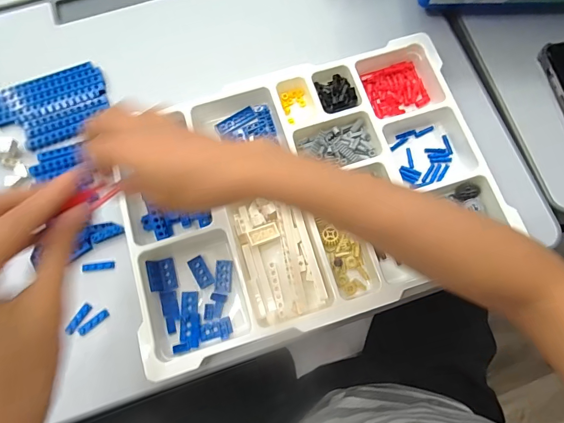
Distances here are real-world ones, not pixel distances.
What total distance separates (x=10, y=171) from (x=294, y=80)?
1.071 ft

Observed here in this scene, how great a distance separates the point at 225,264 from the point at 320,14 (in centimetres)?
34.5

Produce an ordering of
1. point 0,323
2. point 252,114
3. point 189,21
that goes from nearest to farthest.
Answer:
1. point 0,323
2. point 252,114
3. point 189,21

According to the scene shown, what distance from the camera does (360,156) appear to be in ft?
1.316

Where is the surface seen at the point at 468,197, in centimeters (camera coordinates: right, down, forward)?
(19.6, -1.5, 38.9)

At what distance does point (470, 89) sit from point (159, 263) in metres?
0.410

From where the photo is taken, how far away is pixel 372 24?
0.477 metres

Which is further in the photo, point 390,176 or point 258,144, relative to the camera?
point 390,176

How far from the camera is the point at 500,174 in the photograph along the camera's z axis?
0.430m

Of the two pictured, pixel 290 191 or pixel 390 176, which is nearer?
pixel 290 191

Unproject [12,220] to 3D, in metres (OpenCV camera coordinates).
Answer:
(-0.135, 0.004, 0.193)

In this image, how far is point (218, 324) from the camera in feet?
1.236

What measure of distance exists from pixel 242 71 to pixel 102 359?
0.372 metres

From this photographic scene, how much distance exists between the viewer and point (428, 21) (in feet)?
1.514

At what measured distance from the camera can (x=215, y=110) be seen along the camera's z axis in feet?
1.366

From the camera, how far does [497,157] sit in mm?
430

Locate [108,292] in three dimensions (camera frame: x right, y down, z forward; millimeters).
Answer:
(-178, 83, 392)

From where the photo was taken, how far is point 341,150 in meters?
0.400

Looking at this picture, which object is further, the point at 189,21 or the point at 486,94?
the point at 189,21

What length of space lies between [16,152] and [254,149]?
314 mm

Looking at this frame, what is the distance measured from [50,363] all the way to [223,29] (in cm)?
43.0

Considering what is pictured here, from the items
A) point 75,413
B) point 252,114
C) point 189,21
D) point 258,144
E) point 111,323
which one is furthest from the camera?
point 189,21

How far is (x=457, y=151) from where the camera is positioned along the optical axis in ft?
1.346
